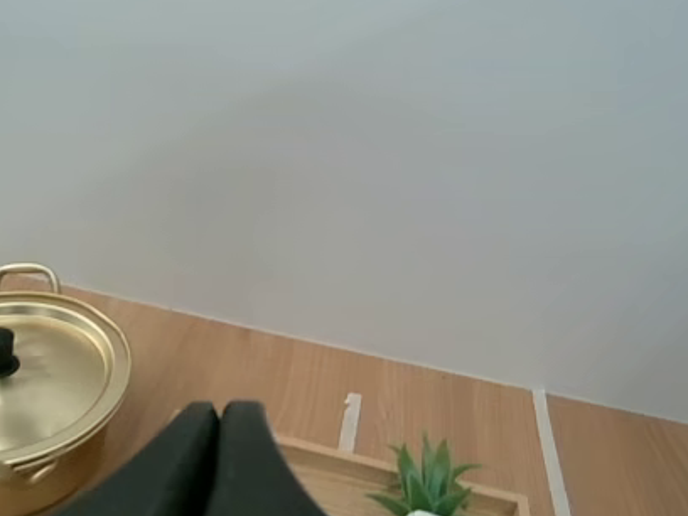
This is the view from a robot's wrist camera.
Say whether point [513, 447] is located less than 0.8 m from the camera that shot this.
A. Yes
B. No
A
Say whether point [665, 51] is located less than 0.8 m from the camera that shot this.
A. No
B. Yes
B
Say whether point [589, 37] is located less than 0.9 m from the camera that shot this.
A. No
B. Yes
B
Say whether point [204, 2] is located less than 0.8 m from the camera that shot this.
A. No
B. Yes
B
